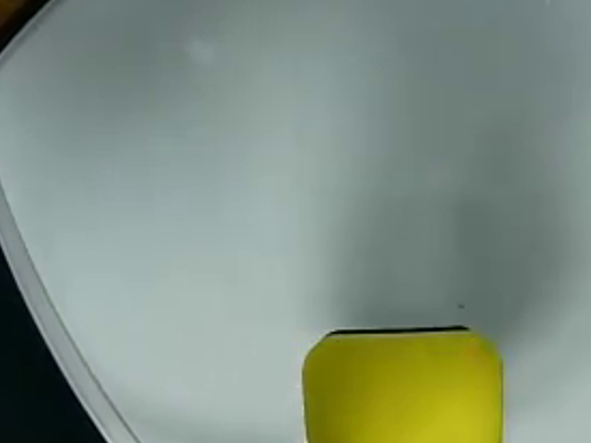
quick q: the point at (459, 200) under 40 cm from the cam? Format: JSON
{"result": true}
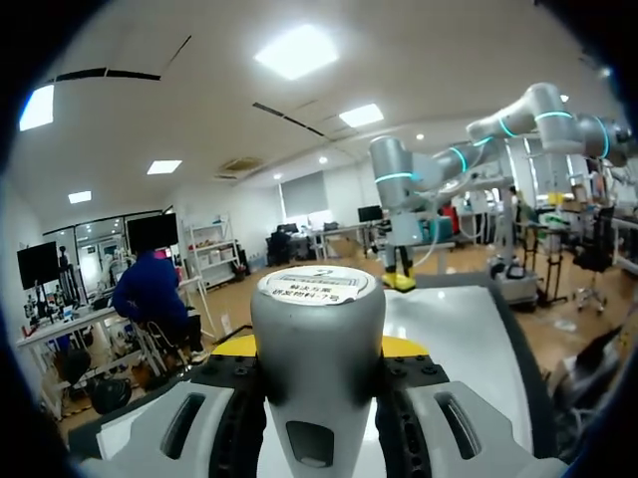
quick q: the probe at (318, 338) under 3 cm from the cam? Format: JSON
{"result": false}
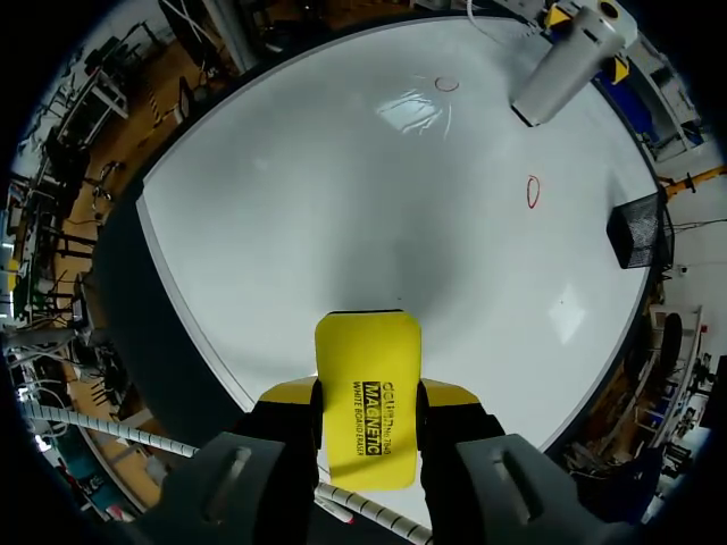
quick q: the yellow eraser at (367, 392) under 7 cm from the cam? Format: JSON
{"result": false}
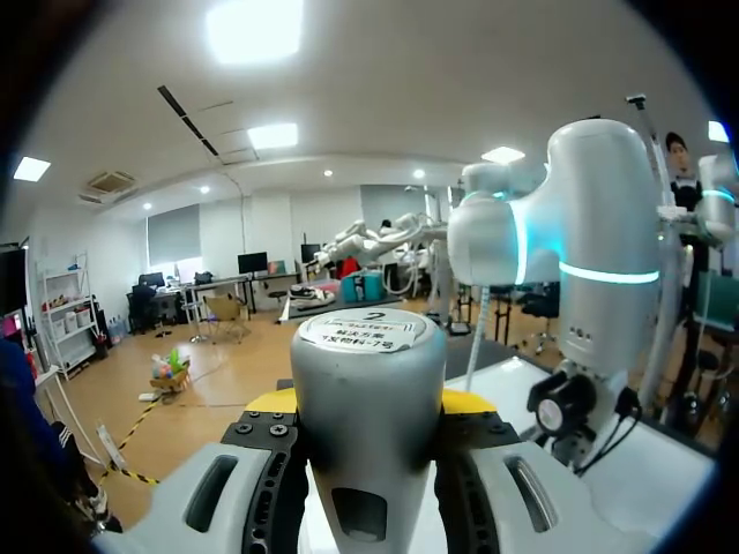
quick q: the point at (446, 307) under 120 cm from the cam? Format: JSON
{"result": false}
